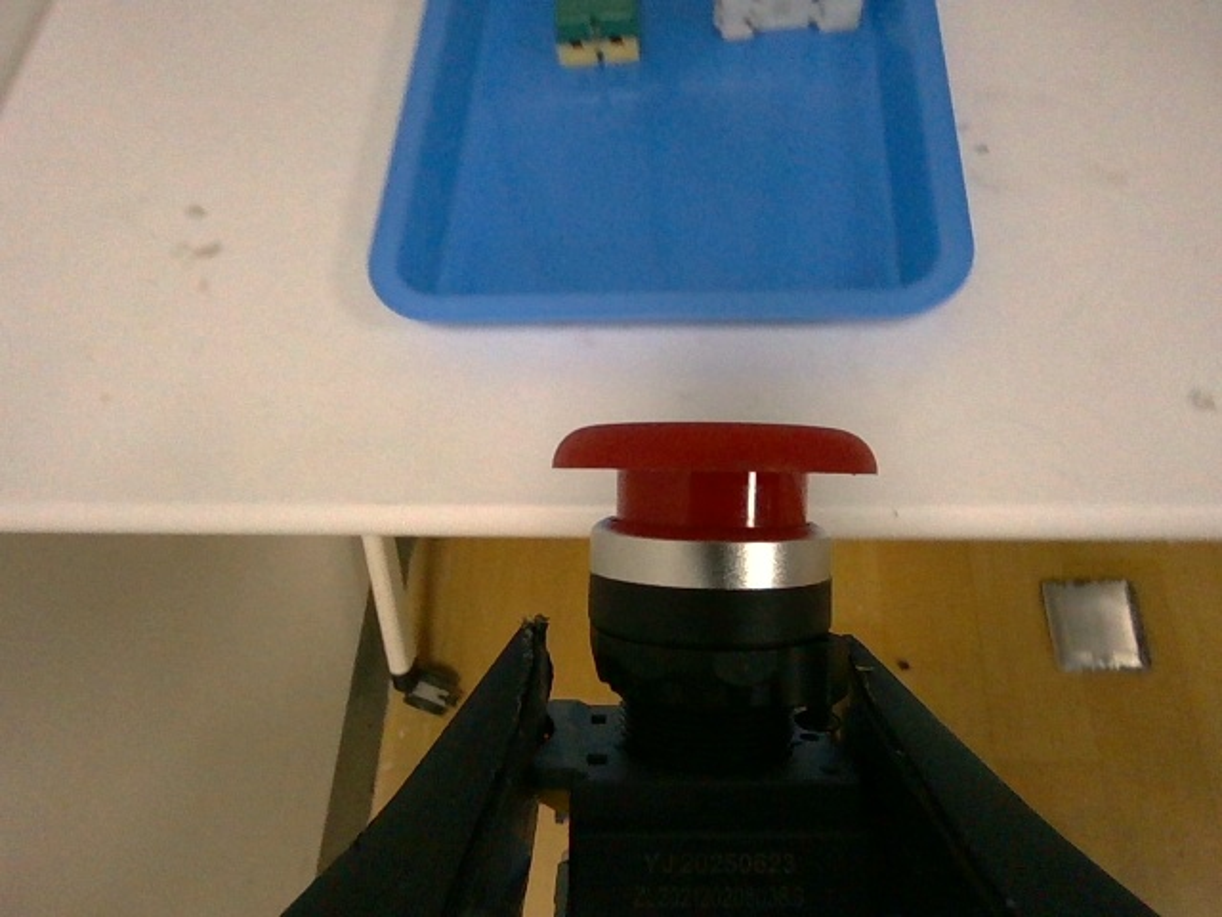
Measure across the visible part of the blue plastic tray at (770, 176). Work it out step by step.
Physical size ~ 26.1 cm
Edge pixels: (392, 161), (959, 161)
Size in pixels = 959 - 392 = 567 px
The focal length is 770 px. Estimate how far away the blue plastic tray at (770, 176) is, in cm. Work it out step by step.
Depth = focal length * physical size / size in pixels = 770 * 26.1 / 567 = 35.4 cm
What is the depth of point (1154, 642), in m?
1.011
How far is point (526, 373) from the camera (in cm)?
34.9
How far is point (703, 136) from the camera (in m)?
0.392
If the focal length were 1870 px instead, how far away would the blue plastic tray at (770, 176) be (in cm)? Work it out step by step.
Depth = focal length * physical size / size in pixels = 1870 * 26.1 / 567 = 86.1 cm
